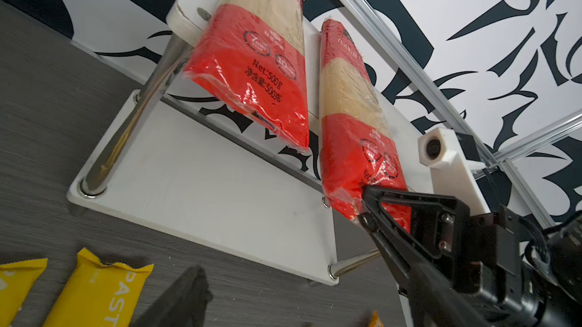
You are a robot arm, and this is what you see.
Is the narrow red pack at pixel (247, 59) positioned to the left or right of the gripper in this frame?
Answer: Left.
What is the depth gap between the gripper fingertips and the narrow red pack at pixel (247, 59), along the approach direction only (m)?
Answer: 0.101 meters.
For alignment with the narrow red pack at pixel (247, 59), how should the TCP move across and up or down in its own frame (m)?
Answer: Left 0.034 meters, up 0.051 meters.
